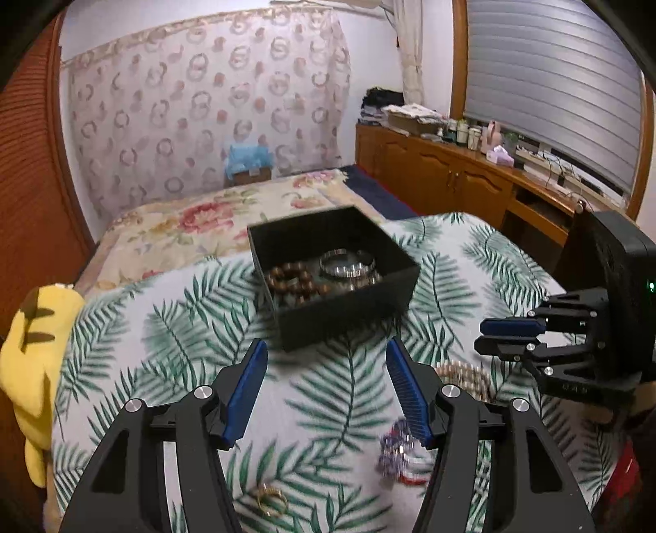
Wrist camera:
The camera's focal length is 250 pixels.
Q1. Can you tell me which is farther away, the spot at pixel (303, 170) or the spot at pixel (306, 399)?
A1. The spot at pixel (303, 170)

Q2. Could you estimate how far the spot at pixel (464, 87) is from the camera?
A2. About 1.28 meters

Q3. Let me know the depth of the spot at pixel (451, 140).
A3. About 1.45 meters

